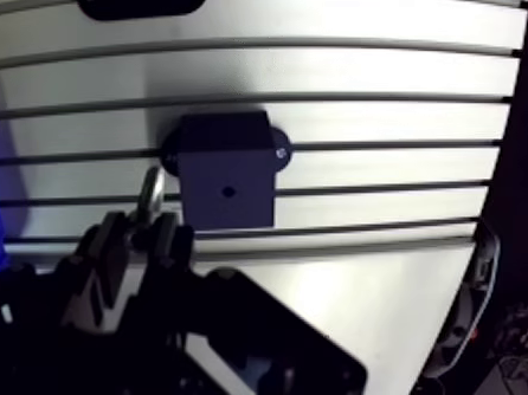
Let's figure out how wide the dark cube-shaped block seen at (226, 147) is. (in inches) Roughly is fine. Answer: 3in
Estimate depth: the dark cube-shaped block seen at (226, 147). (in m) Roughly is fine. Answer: 0.34m
